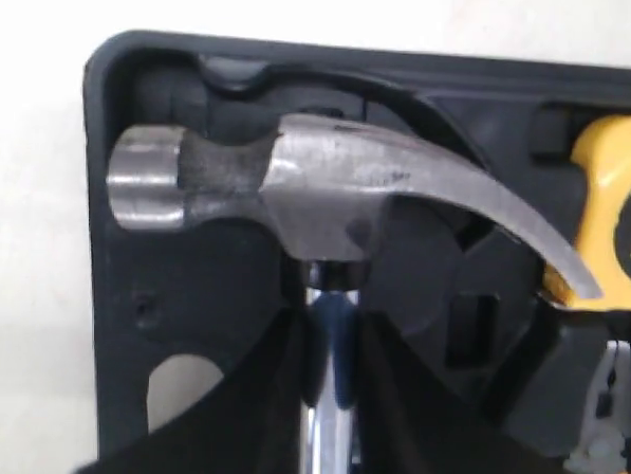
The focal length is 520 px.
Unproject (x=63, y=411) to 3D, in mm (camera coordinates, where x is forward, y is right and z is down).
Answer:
(170, -80, 55)

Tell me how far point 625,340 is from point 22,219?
0.19m

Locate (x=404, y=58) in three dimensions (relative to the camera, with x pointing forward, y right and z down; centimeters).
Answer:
(13.8, 2.4, -4.8)

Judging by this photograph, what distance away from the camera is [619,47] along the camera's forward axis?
0.16 m

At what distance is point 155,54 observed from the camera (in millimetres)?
129

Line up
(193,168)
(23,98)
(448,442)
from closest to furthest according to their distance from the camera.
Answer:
(448,442)
(193,168)
(23,98)

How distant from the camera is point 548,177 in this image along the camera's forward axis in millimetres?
150

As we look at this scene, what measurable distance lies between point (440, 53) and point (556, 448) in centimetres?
13.0

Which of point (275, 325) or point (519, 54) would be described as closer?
point (275, 325)

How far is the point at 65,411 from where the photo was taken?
0.559 ft

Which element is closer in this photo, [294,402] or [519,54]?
[294,402]

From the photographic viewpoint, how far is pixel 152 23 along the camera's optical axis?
14.0cm

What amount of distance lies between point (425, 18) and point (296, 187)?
0.281 feet

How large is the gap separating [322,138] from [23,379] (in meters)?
0.13

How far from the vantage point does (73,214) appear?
152 mm

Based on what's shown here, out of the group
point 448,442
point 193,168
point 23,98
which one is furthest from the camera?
point 23,98

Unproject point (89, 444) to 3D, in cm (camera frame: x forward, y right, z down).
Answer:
(17.6, -7.4, 6.8)

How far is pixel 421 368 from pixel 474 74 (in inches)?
3.42

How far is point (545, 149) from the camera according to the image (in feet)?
0.52

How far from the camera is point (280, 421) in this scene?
0.08 meters

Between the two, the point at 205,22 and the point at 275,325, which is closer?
the point at 275,325

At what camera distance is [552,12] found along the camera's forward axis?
15.5 cm
